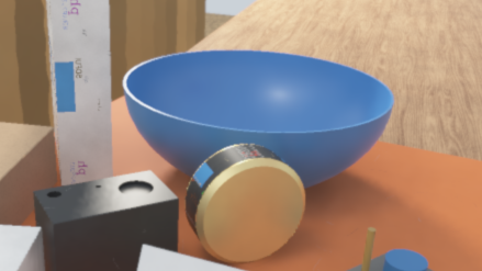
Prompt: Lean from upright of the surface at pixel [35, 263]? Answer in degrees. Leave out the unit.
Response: 0

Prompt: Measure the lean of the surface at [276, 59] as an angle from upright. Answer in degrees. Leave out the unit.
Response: 5

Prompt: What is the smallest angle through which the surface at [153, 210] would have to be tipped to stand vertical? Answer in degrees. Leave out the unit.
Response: 1

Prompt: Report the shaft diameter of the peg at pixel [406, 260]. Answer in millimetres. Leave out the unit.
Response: 30

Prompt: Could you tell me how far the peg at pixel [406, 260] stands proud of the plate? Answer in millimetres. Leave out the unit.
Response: 13

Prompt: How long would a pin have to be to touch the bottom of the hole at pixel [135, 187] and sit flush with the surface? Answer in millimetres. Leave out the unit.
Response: 3

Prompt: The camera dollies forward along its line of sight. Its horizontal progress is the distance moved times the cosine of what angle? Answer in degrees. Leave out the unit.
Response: 22

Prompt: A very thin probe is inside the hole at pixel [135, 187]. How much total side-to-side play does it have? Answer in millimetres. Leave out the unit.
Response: 24

